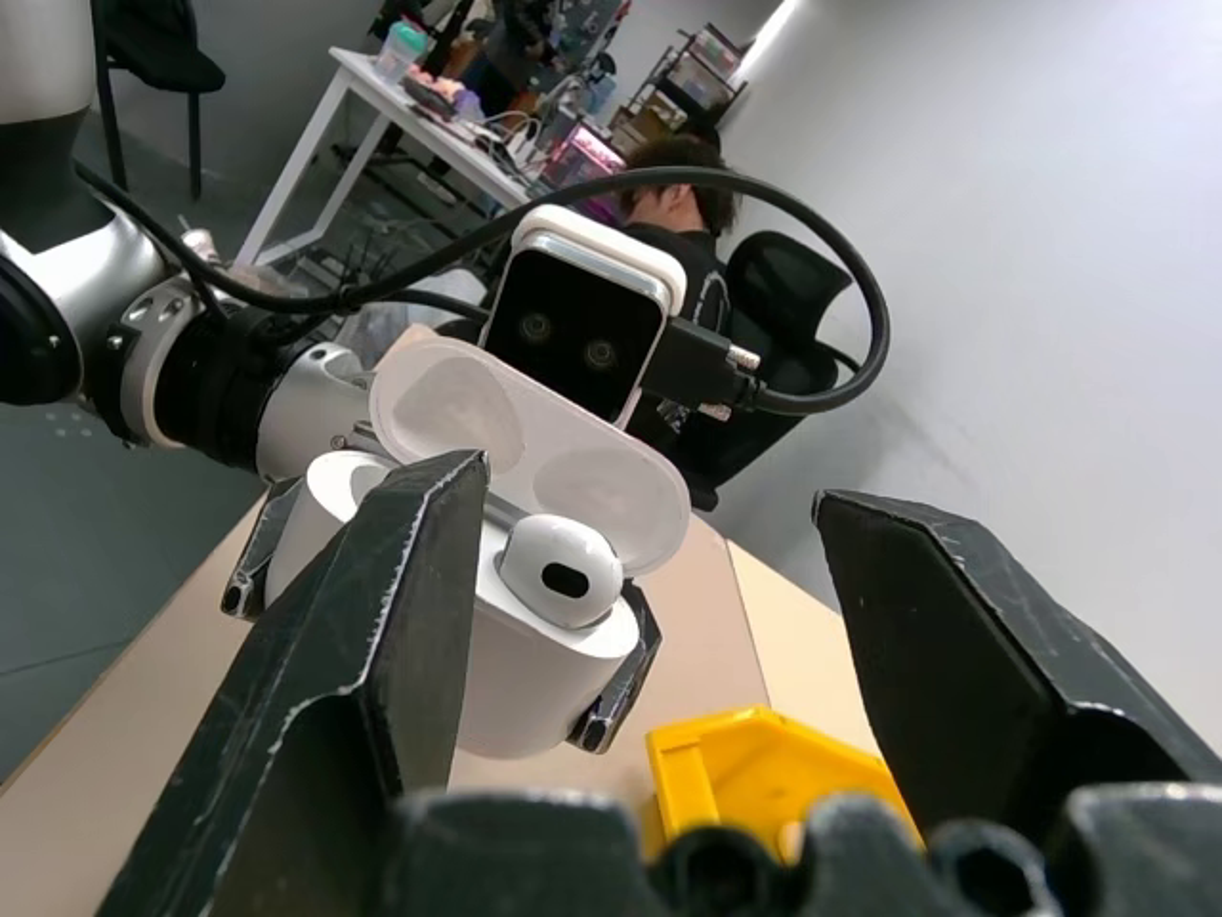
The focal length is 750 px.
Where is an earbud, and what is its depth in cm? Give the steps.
Pixel: (558, 564)
Endpoints: (506, 543), (615, 597)
Size in pixels = sqrt((615 - 506)^2 + (597 - 543)^2) = 122 px
Actual size: about 2.3 cm
Depth = focal length * actual size / size in pixels = 750 * 2.3 / 122 = 14.1 cm
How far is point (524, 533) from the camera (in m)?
0.140
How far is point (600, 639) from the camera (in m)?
0.141
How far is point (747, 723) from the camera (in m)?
0.396
